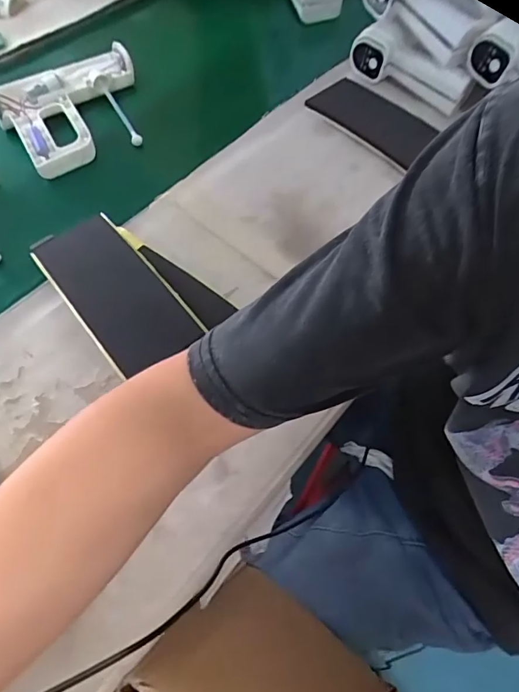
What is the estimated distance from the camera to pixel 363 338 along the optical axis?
24.9cm

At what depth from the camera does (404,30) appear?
67.7 centimetres

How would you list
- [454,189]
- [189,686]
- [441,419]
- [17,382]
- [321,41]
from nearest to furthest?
[454,189]
[189,686]
[17,382]
[441,419]
[321,41]

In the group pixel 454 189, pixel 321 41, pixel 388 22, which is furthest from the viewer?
pixel 321 41

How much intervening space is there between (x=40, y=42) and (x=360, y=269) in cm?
80.0

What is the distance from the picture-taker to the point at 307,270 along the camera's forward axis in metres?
0.273

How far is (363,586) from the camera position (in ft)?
1.801

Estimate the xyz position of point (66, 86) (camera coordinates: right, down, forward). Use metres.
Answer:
(-0.287, -0.386, 0.691)

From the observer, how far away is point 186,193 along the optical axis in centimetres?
58.7

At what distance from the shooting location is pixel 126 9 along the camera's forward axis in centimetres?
85.7

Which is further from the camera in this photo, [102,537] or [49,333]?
[49,333]

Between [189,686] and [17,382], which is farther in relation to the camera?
[17,382]

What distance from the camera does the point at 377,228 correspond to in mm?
250

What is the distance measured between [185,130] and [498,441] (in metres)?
0.685

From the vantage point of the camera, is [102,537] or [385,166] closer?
[102,537]

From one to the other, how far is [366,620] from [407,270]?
460 millimetres

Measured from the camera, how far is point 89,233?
0.547 meters

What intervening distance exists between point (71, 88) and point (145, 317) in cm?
40.5

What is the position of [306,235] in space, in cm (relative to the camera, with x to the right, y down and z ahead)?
(5.8, -13.7, 58.3)

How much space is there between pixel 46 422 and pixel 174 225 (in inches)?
10.55

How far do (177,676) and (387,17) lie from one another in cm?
84.5

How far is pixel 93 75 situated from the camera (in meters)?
0.685

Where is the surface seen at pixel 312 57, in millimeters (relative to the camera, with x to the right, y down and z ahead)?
(91, -494, 801)
